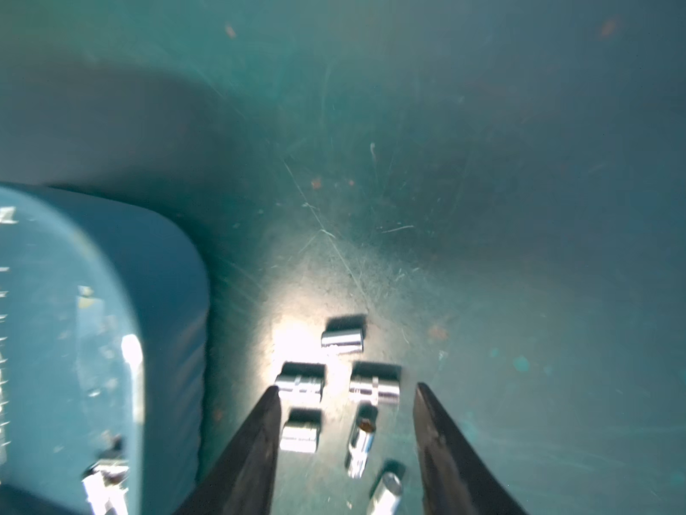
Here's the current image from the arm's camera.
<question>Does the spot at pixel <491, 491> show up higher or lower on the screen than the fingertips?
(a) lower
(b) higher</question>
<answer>a</answer>
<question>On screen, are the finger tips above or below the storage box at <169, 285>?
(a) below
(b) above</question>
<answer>a</answer>
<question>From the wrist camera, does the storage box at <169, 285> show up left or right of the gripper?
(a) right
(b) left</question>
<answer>b</answer>
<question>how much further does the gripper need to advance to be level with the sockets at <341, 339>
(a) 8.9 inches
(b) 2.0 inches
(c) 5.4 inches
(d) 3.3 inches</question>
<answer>b</answer>
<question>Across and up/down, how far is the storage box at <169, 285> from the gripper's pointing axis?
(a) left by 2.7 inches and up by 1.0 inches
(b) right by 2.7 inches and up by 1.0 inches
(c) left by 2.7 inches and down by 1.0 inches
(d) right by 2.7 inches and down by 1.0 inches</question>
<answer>a</answer>
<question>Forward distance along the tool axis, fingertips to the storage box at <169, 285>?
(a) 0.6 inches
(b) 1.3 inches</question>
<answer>b</answer>
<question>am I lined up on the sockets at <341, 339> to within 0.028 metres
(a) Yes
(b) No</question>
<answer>a</answer>
